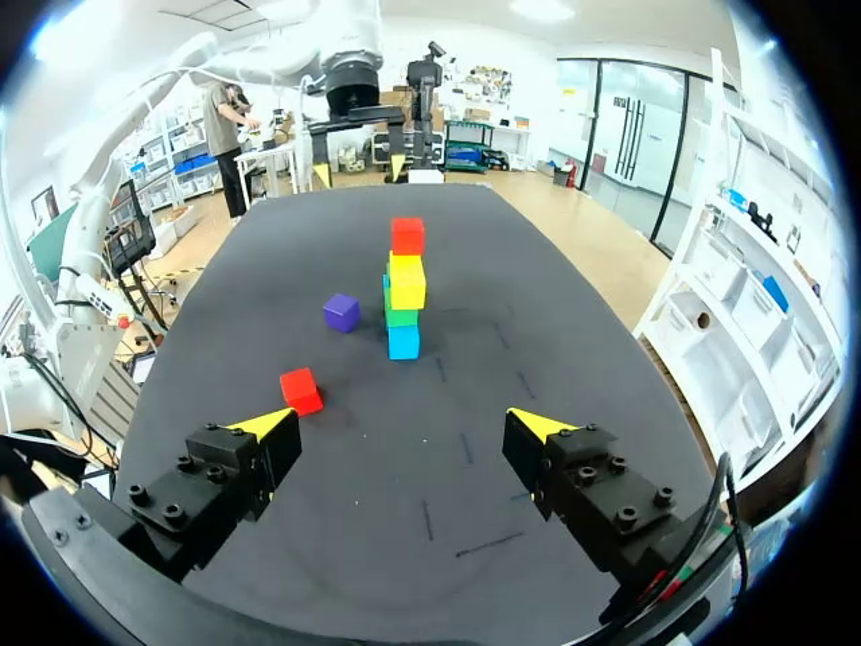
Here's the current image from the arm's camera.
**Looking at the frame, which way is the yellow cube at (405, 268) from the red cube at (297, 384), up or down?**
Up

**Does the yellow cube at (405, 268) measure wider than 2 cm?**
Yes

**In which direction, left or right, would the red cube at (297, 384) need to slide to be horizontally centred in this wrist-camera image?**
Right

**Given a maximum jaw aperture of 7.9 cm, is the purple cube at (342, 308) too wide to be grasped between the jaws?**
No

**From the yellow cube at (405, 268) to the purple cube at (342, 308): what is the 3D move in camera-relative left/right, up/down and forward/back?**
7.2 cm to the left / 3.7 cm down / 4.7 cm forward

